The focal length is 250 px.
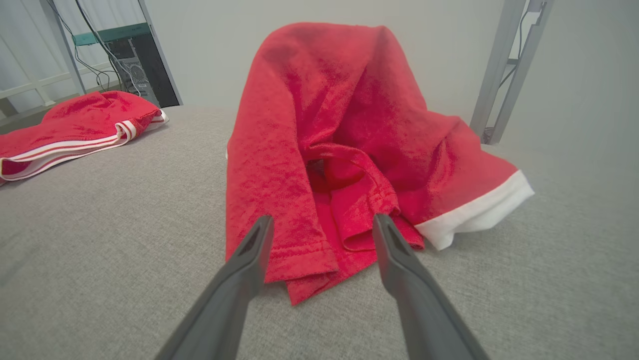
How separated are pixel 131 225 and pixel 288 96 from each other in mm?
174

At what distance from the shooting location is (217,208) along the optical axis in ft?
0.693

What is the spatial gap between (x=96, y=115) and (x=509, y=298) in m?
0.539

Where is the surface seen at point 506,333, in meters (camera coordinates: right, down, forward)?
(0.095, 0.068, 0.120)

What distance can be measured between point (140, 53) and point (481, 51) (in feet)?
5.376

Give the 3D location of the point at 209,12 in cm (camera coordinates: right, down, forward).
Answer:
(-30.5, -52.0, 66.7)

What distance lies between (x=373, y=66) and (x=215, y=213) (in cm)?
16.4

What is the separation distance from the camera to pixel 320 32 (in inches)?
5.99

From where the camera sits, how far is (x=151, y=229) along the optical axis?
20.0 centimetres

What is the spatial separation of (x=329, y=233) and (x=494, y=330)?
0.103 m

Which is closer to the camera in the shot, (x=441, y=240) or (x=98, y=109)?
(x=441, y=240)

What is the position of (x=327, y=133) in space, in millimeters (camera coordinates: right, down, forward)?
(6, -44, 163)

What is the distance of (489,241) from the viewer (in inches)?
6.52

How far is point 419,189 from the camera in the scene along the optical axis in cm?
15.7

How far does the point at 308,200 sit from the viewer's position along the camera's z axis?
0.463 feet

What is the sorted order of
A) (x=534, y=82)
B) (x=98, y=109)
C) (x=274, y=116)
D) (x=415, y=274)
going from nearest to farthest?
(x=415, y=274) < (x=274, y=116) < (x=98, y=109) < (x=534, y=82)

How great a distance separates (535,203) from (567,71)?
42.0 centimetres

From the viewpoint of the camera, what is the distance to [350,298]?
141 mm

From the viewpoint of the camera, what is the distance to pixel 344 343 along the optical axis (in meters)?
0.124

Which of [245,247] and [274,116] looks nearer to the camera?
[245,247]

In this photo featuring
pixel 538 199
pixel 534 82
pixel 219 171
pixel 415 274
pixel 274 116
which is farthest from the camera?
pixel 534 82

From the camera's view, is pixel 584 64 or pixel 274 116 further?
pixel 584 64

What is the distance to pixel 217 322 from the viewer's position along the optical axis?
62 mm
